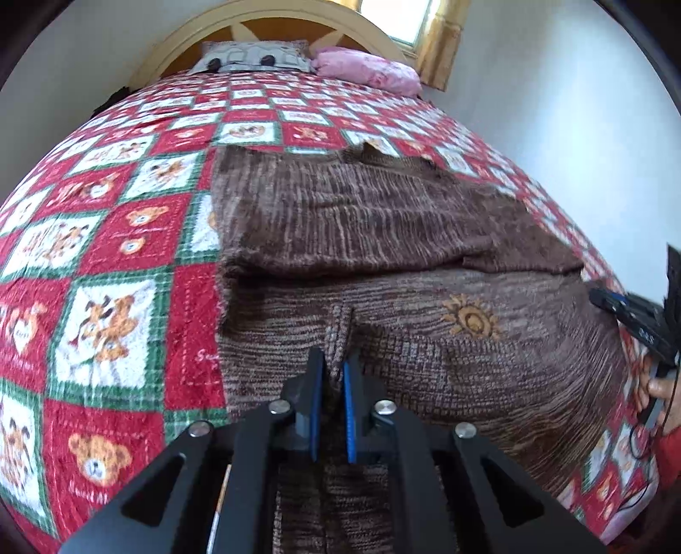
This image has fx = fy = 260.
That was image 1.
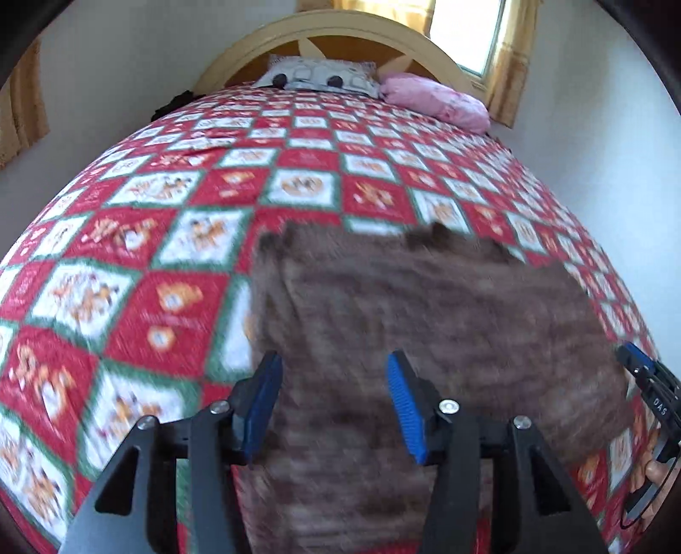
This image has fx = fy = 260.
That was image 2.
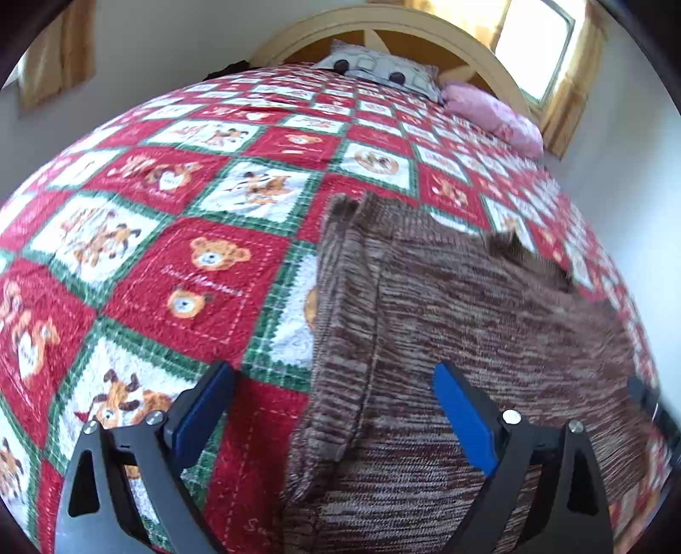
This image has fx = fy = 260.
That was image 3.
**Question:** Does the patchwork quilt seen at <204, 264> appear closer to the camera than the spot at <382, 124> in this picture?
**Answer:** yes

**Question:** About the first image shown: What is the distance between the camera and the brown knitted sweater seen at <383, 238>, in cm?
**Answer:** 19.9

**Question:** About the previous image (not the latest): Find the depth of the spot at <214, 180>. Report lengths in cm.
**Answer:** 30.4

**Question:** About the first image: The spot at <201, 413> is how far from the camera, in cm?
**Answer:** 10.4

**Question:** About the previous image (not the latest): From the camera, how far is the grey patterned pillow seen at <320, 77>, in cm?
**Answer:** 95.1

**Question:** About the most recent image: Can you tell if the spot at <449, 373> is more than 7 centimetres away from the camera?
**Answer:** yes

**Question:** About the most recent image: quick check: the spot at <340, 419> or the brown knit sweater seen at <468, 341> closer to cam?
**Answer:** spot at <340, 419>

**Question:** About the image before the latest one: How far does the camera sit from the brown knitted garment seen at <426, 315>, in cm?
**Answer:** 19.3

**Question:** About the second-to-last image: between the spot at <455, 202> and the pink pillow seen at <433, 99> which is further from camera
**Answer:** pink pillow seen at <433, 99>

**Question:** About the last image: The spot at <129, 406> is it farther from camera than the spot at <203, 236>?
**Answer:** no

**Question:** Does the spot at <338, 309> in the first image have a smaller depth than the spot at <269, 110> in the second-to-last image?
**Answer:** yes

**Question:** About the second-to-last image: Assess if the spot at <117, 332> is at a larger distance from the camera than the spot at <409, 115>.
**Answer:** no

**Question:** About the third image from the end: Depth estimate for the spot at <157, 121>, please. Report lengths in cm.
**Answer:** 32.1

